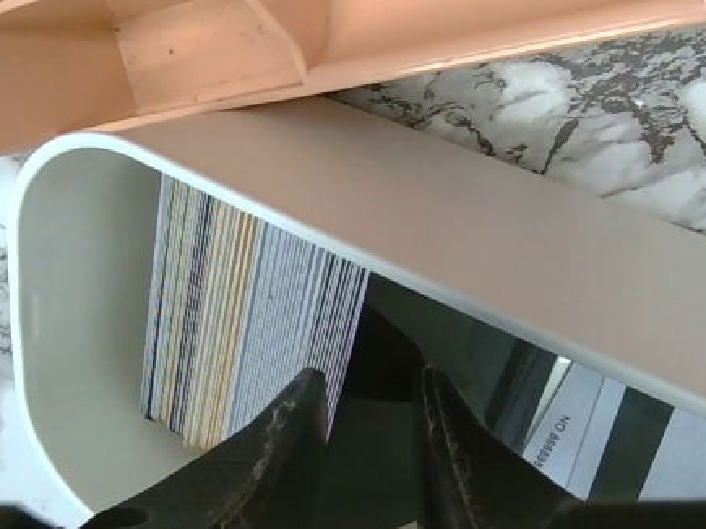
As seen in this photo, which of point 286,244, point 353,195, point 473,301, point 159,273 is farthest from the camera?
point 159,273

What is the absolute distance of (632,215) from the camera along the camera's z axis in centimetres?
16.2

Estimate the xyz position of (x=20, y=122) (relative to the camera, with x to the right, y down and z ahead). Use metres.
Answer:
(-0.083, -0.035, 0.184)

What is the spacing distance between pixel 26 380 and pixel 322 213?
0.097 meters

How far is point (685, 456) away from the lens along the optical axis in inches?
6.87

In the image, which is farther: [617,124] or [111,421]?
[111,421]

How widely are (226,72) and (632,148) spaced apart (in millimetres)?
110

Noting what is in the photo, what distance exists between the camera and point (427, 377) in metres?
0.135

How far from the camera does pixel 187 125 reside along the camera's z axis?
14.8cm

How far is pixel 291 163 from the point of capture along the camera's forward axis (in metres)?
0.141

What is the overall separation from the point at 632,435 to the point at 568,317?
9.1cm

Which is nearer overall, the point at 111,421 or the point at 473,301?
the point at 473,301

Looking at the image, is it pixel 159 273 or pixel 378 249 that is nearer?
pixel 378 249

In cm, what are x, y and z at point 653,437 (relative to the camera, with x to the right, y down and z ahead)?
(7.9, 4.5, 17.7)

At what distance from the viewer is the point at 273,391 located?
172mm

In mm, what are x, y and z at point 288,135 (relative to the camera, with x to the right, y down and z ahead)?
(-14, -28, 157)

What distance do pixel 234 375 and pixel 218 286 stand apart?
2.3cm

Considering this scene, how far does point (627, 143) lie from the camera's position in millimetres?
163

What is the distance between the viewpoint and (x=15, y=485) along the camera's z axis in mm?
354

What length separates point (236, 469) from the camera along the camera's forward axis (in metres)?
0.090

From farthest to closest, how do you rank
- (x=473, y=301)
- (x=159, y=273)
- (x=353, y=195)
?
1. (x=159, y=273)
2. (x=353, y=195)
3. (x=473, y=301)

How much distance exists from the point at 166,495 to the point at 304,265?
78 millimetres

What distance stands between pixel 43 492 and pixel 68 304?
0.209 m
